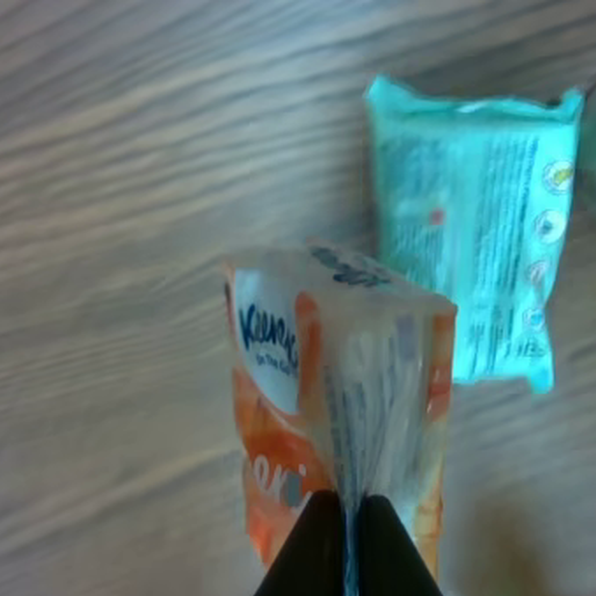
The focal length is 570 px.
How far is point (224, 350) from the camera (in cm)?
26.6
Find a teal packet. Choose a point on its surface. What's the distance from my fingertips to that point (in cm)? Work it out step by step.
Where the fingertips would meet: at (355, 522), depth ≈ 9.5 cm
Teal packet: at (473, 157), depth ≈ 20.4 cm
Ahead = object depth − fingertip depth = 20.4 − 9.5 = 10.9 cm
Right of the fingertips ≈ 4.2 cm
Down from the fingertips ≈ -9.1 cm
Total distance = √(ahead² + right² + down²) = √(10.9² + 4.2² + (-9.1)²) = 14.8 cm
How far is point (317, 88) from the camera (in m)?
0.221
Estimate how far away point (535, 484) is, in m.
0.293
